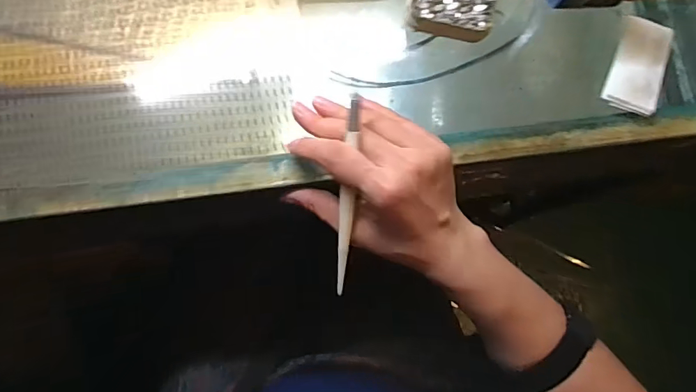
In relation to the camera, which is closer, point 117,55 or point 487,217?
point 117,55

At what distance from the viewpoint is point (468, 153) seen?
1.100ft

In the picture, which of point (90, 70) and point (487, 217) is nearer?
point (90, 70)

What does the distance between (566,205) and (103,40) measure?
3.336ft

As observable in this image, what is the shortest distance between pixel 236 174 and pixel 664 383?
108.3 cm

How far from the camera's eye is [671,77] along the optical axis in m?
0.53

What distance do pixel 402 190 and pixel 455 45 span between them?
49.4 cm

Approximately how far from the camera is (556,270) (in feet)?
3.81

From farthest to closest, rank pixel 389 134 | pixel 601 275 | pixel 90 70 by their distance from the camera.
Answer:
1. pixel 601 275
2. pixel 90 70
3. pixel 389 134

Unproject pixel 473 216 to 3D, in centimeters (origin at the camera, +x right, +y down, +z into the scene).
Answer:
(29.4, 4.8, 110.7)

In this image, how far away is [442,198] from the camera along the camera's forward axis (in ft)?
1.02

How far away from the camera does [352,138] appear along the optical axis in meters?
0.30

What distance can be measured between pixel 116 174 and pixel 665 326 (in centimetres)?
106.8

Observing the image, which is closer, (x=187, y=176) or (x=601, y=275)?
(x=187, y=176)

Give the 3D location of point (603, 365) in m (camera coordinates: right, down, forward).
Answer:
(0.188, 0.125, 0.346)

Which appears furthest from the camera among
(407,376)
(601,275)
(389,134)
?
(601,275)

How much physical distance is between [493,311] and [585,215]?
2.801 feet

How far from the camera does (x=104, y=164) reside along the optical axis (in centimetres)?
33.1

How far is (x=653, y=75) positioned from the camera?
0.34m

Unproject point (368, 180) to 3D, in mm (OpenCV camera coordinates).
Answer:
(12, -9, 282)

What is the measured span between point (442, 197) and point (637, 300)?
0.92 m

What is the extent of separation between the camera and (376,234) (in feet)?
1.03

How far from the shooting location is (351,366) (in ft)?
1.49
